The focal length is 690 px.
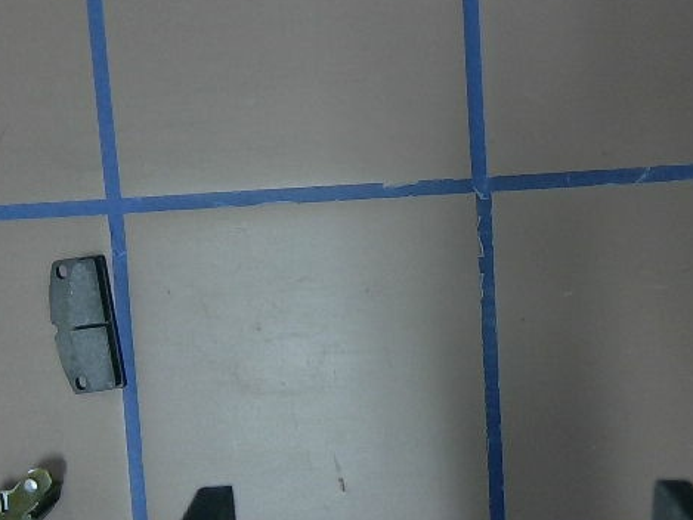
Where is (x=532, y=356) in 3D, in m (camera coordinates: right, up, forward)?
(0.123, -0.064, 0.447)

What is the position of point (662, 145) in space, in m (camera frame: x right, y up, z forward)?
(0.203, 0.073, 0.428)

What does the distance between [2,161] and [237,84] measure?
0.164 meters

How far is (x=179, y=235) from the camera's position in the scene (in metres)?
0.459

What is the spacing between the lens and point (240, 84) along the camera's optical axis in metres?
0.447

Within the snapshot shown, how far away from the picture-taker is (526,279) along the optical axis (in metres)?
0.443

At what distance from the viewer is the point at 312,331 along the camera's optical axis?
1.502ft

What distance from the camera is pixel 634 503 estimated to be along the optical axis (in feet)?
1.477

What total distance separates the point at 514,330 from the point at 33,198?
329mm

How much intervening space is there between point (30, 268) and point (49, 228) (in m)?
0.030

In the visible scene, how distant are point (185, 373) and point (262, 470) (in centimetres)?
8.4

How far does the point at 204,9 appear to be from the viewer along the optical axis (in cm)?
44.5

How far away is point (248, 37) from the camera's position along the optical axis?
444mm

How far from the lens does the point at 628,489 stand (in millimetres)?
450

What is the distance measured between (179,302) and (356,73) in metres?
0.190

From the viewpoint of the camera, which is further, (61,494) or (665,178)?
(61,494)

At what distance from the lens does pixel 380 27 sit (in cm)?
43.6

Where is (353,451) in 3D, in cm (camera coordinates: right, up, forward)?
(0.5, -12.9, 46.3)

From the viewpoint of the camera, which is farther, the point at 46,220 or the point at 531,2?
the point at 46,220

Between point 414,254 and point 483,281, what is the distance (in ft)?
0.160

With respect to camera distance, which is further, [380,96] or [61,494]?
[61,494]
